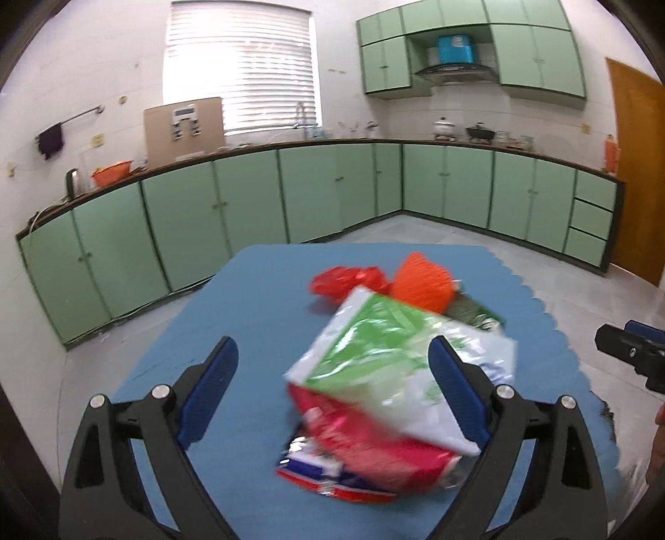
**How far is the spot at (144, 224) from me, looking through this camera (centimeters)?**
Roughly 109.4 centimeters.

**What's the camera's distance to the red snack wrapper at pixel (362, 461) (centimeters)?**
Estimated at 13.3 centimeters.

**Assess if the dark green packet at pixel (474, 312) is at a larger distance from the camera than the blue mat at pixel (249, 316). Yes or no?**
no

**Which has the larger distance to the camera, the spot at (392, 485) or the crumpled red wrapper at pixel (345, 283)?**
The crumpled red wrapper at pixel (345, 283) is the farther one.

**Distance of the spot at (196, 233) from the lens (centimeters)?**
Close to 133.6 centimeters.

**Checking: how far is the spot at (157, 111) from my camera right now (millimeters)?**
Maybe 1050 millimeters.

